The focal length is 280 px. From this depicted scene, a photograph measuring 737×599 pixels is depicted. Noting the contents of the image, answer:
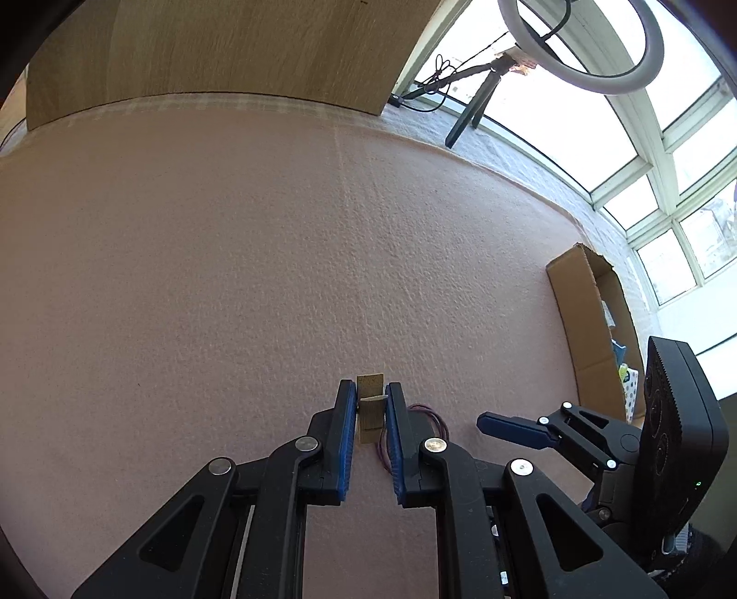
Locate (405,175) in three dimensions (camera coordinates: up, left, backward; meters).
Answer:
(0.148, -0.037, -0.276)

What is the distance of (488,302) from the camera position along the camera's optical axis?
0.825 feet

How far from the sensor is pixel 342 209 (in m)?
0.220

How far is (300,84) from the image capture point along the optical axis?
0.830 feet

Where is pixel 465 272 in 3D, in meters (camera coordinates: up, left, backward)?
(0.039, -0.088, -0.252)

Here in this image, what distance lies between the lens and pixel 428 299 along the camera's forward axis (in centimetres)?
22.0

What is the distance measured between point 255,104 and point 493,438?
0.411 m

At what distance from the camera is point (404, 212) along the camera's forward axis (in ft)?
0.819

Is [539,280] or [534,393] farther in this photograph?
[539,280]

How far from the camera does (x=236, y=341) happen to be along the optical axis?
149 millimetres

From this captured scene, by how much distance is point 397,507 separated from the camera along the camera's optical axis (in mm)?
147

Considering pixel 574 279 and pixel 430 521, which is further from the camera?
pixel 574 279

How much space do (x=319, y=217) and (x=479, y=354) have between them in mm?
169

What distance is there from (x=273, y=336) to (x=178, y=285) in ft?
0.229

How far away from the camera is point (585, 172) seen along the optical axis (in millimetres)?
670

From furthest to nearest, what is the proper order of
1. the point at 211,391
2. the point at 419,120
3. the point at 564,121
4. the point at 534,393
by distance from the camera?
the point at 564,121 > the point at 419,120 > the point at 534,393 > the point at 211,391

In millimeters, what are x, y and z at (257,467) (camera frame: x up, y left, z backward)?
(-46, 34, -71)

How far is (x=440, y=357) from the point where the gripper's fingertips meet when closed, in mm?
89

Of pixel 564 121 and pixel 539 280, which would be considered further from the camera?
pixel 564 121

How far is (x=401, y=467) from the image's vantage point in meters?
0.076

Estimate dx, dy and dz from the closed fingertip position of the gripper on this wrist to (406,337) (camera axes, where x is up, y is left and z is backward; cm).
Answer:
(1.9, -2.5, -6.7)

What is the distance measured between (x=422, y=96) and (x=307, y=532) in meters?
0.608

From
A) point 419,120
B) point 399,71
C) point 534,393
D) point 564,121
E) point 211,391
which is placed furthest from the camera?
point 564,121

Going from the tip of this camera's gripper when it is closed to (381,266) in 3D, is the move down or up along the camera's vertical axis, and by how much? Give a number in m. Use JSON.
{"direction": "up", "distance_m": 0.071}

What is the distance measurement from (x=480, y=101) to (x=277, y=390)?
45.8cm

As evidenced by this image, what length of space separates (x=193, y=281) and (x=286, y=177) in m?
0.119

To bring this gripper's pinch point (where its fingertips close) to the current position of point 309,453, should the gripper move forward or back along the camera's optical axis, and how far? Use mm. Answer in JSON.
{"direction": "back", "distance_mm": 55}
